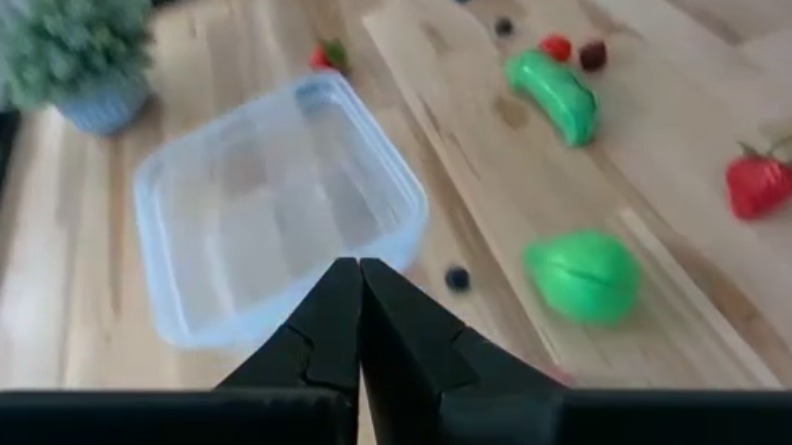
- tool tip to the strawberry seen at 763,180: 11.3 inches.
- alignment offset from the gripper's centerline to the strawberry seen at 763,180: Right by 9.0 inches and down by 1.3 inches.
